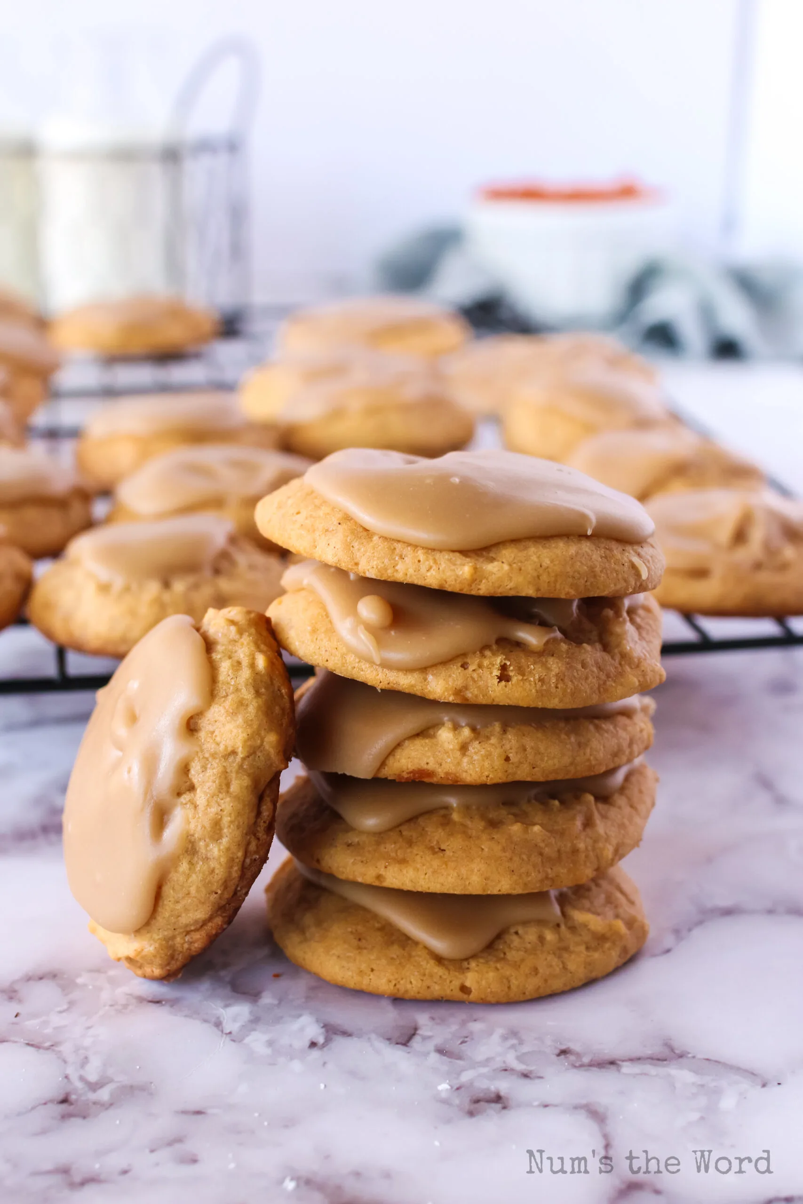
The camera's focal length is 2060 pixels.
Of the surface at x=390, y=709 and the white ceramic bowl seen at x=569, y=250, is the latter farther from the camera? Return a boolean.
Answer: true
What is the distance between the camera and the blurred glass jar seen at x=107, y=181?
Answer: 81.2 cm
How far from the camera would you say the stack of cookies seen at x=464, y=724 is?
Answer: 39.7 cm
